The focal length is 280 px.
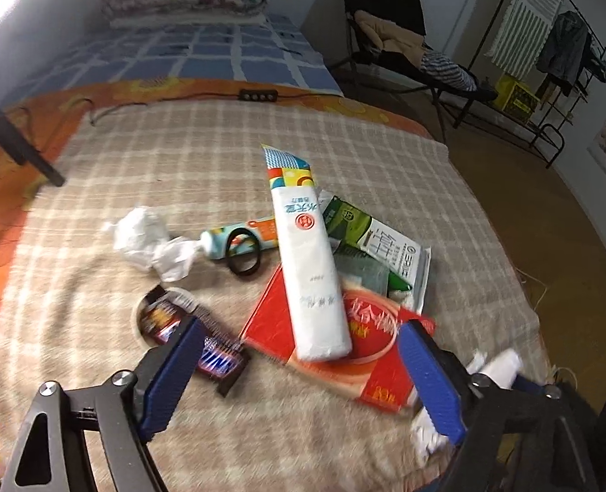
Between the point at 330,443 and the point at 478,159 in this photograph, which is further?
the point at 478,159

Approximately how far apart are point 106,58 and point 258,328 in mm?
860

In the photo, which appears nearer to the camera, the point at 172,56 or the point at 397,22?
the point at 172,56

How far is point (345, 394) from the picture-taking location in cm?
19.1

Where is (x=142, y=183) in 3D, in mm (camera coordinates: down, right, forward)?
(-68, -174, 270)

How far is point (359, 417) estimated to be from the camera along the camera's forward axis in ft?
0.645

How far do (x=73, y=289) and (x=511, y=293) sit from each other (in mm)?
524

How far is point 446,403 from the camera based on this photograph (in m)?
0.070

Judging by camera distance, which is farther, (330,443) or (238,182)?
(238,182)

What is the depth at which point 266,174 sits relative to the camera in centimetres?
32.4

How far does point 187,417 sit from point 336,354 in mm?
117

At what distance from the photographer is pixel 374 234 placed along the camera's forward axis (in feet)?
0.915

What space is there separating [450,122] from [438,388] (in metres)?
1.898

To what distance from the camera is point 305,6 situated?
121.7 centimetres

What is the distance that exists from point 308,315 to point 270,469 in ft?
0.398

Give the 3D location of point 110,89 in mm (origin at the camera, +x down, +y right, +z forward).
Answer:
(-297, -364, 386)

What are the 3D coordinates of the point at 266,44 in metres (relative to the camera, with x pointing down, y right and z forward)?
(-0.659, -0.117, 0.753)

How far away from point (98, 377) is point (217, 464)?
0.109m

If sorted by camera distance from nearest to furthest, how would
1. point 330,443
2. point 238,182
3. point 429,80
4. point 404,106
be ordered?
point 330,443
point 238,182
point 429,80
point 404,106

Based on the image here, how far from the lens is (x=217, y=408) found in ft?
0.572

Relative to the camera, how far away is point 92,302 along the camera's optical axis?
187 mm

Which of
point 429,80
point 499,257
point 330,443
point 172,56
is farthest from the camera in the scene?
point 429,80

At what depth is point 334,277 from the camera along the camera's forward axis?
0.202 m
